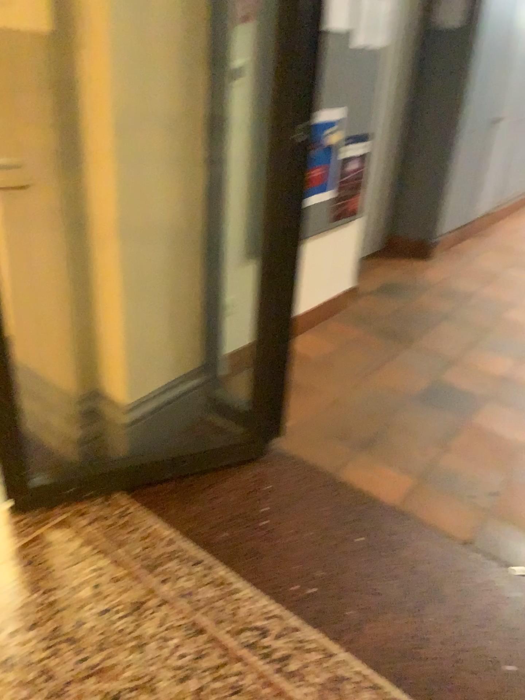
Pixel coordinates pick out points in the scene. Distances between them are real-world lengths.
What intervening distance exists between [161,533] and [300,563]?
1.46 ft

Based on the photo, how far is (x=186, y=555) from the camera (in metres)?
1.77

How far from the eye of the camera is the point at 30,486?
1819 millimetres

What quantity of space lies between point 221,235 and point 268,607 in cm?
108

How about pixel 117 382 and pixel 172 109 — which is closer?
pixel 172 109

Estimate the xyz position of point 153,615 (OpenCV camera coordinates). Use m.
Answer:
(-0.29, 0.74, 1.58)

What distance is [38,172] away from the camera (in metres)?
1.83

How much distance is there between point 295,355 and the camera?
292cm

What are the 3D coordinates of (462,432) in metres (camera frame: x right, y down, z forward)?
(0.84, 0.38, 2.44)

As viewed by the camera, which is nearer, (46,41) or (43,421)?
(46,41)

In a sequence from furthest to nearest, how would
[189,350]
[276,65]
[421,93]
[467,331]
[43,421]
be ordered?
[421,93]
[467,331]
[189,350]
[43,421]
[276,65]

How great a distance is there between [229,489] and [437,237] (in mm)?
3182

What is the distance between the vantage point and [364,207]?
134 inches

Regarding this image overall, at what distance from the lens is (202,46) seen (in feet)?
5.99

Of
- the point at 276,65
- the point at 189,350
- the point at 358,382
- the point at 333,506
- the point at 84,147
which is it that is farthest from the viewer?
the point at 358,382

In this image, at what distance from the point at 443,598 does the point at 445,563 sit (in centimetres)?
14

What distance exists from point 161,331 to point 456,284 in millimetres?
2567

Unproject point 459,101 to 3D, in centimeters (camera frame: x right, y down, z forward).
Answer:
(136, -166, 400)

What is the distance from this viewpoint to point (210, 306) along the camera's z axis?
221cm

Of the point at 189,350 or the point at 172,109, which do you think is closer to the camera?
the point at 172,109

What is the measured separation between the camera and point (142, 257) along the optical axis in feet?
6.24

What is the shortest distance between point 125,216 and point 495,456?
1.66 meters

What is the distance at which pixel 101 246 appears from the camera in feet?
6.04
